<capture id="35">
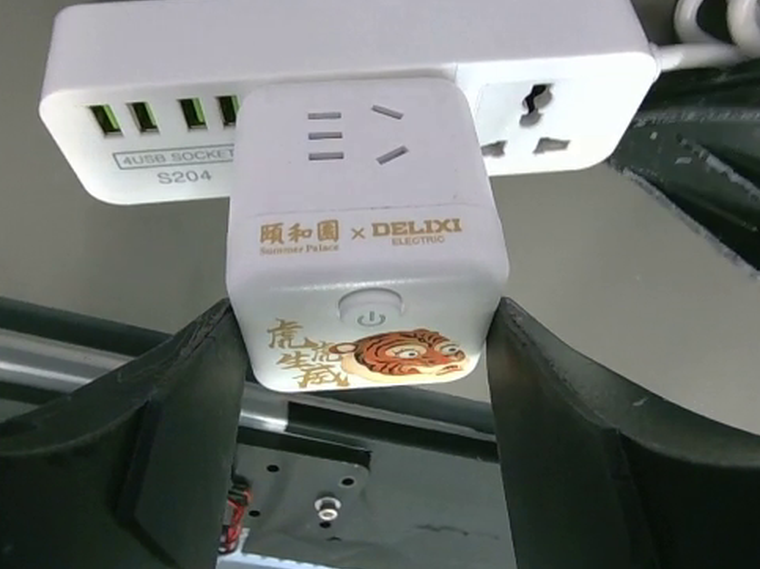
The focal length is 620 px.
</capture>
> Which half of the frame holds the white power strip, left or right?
right
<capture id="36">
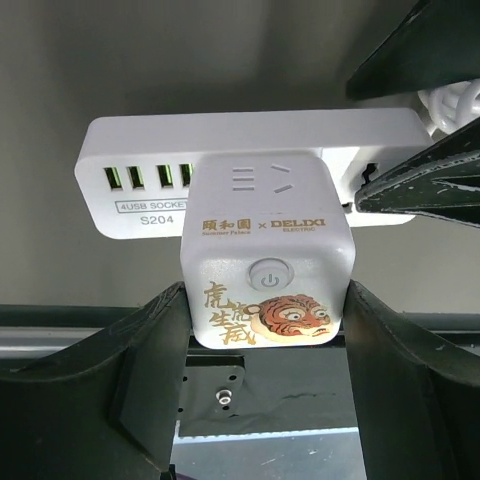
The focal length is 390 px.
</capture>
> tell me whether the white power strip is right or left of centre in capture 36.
left
